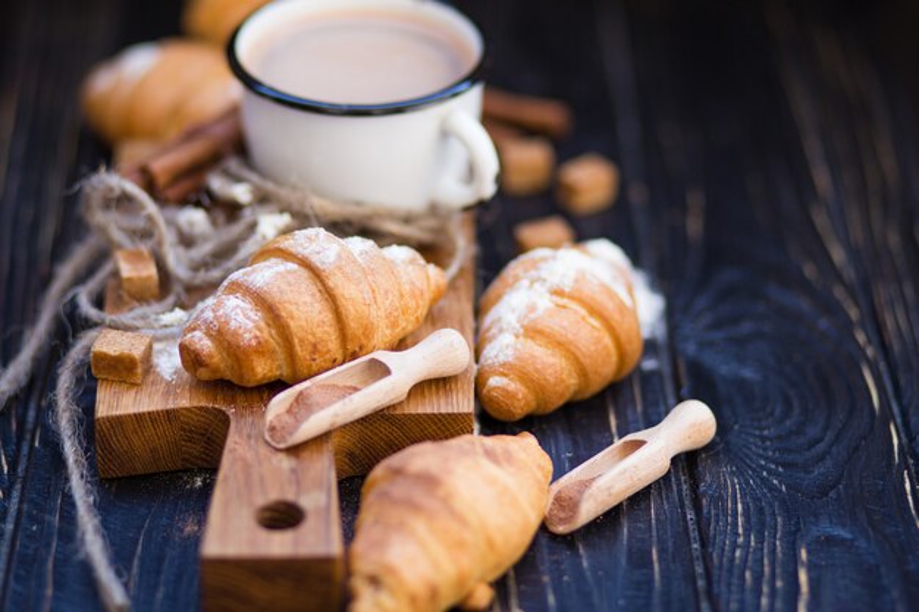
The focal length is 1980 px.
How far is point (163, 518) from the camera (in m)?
0.558
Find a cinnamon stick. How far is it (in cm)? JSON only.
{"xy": [187, 159], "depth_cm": 64.6}
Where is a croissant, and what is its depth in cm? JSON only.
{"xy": [309, 310], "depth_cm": 55.8}
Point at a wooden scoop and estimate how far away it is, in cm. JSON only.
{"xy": [360, 388], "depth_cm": 56.2}
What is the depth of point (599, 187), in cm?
70.3
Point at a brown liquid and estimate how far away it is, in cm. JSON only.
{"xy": [361, 57], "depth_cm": 65.2}
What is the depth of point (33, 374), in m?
0.611
